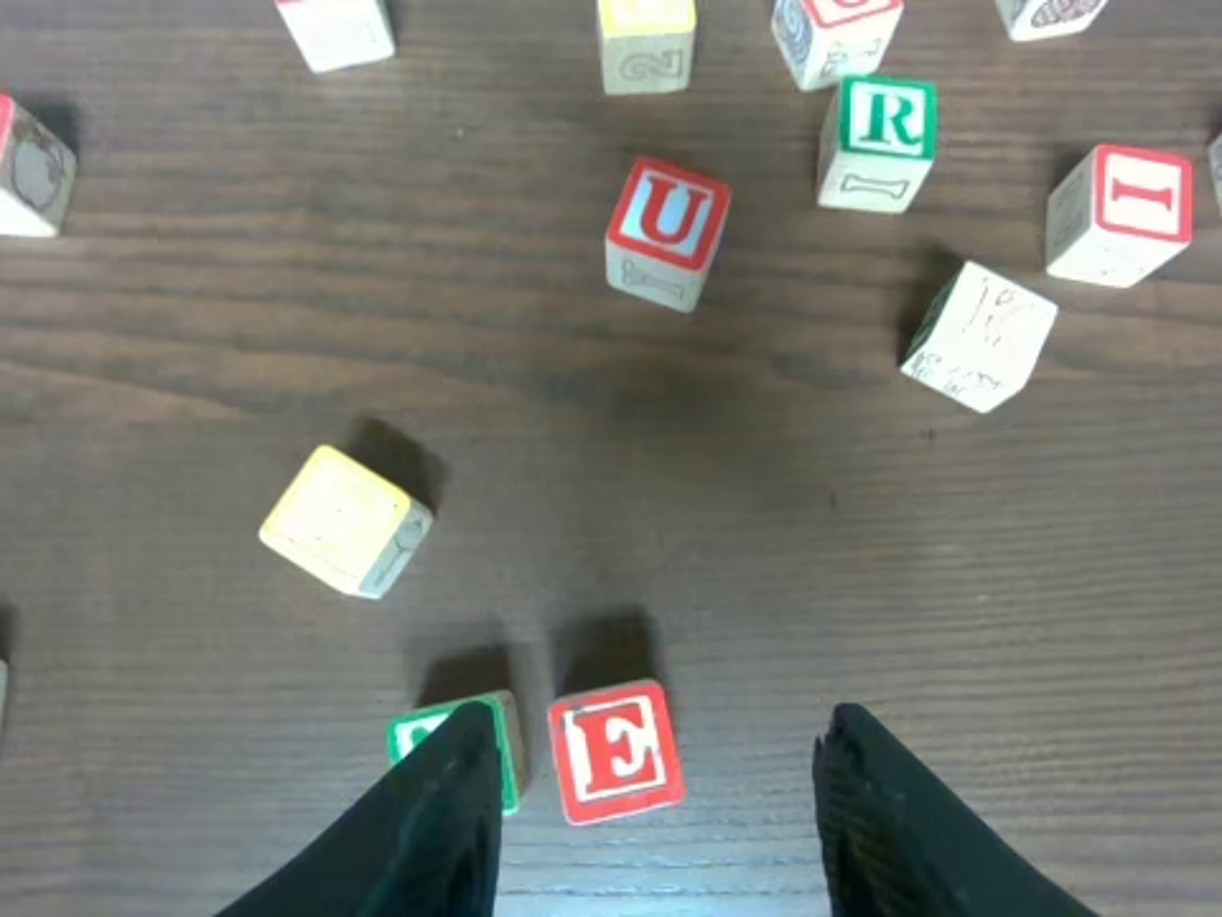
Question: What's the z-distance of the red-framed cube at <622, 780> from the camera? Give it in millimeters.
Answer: Close to 206 mm.

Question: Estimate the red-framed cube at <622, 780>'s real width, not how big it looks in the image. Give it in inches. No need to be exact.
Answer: Probably around 1 in.

